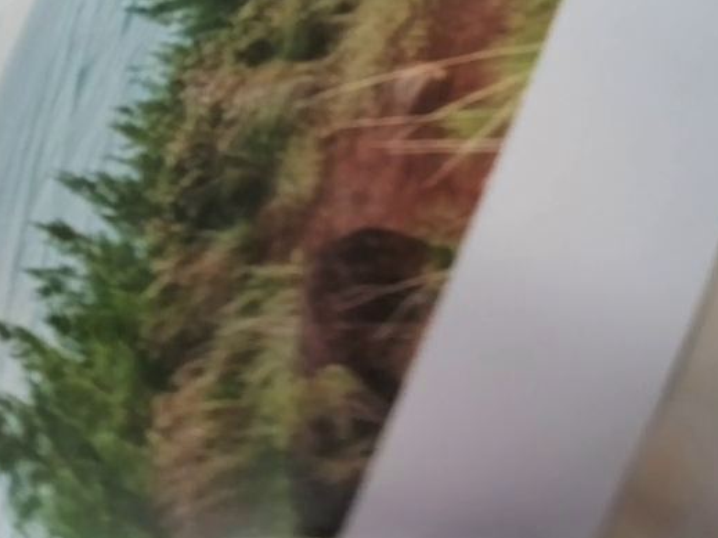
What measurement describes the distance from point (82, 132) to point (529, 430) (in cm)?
10.9

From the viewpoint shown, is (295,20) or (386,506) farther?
(295,20)

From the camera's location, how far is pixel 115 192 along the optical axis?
0.137m

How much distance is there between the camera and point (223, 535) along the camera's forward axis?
4.56 inches

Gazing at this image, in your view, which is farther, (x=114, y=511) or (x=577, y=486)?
(x=114, y=511)

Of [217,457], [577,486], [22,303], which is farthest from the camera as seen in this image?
[22,303]

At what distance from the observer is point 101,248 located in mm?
136

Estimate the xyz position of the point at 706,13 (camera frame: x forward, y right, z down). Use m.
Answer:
(0.103, 0.055, -0.041)

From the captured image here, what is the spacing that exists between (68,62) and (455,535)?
0.130 m

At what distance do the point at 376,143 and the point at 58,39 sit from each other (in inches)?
3.56

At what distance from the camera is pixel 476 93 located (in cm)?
10.9

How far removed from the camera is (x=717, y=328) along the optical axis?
0.322 ft

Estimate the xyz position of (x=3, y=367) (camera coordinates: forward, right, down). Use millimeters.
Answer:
(142, -77, 21)

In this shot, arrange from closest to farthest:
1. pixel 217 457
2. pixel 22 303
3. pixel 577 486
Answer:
pixel 577 486
pixel 217 457
pixel 22 303

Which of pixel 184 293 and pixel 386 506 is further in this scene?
pixel 184 293

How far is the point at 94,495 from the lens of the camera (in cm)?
12.7

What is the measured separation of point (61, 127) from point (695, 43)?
126 millimetres

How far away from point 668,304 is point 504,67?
0.146ft

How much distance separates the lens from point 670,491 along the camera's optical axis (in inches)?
3.80

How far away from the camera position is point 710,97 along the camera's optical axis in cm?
9.9

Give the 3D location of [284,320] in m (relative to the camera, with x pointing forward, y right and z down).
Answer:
(0.118, -0.013, 0.009)

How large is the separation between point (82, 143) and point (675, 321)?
119mm

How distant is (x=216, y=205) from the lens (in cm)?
12.7
